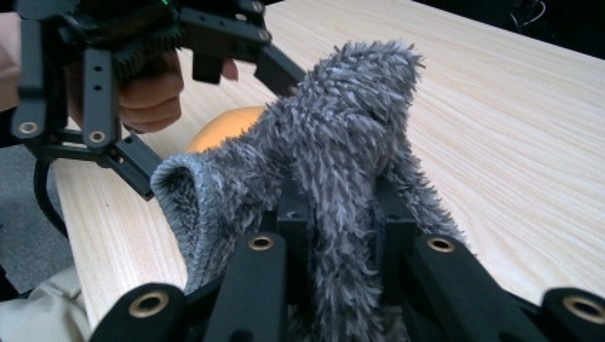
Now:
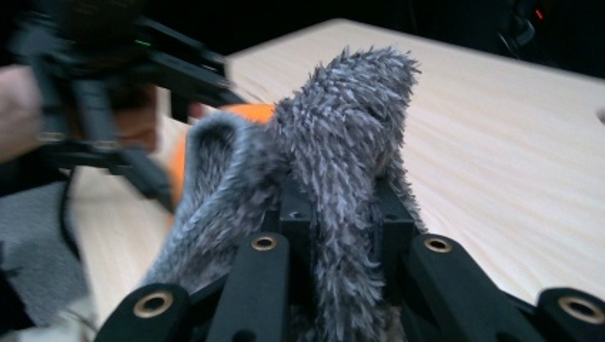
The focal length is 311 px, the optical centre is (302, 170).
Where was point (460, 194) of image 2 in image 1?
[483, 182]
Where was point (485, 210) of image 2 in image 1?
[511, 201]
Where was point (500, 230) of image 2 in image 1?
[526, 224]
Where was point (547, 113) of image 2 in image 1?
[575, 99]
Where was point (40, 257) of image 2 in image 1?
[22, 216]
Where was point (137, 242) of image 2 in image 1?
[128, 217]
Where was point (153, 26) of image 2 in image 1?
moved
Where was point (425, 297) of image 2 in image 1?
on the gripper
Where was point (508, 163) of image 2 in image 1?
[534, 151]
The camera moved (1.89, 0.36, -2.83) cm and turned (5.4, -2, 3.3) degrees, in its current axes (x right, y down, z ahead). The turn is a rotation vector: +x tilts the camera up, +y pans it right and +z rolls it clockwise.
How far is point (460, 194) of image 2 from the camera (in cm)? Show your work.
Same point in image 1: (483, 182)
Lens distortion: small
Without the rotation = (483, 182) rotated by (-5.4, 2, -3.3) degrees = (500, 201)
Disparity in x = 500 - 460 = 40 px
Pixels from centre = 500 - 302 = 198 px
Depth = (focal length * move right - pixels from centre * move ahead) / disparity = (311 * 1.89 - 198 * (-2.83)) / 40 = (587.79 - (-560.34)) / 40 = 1148.13 / 40 = 28.7 cm
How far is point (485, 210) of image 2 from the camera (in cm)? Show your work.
Same point in image 1: (511, 201)
Lens distortion: small
Without the rotation = (511, 201) rotated by (-5.4, 2, -3.3) degrees = (532, 219)
Disparity in x = 532 - 485 = 47 px
Pixels from centre = 532 - 302 = 230 px
Depth = (focal length * move right - pixels from centre * move ahead) / disparity = (311 * 1.89 - 230 * (-2.83)) / 47 = (587.79 - (-650.9)) / 47 = 1238.69 / 47 = 26.4 cm
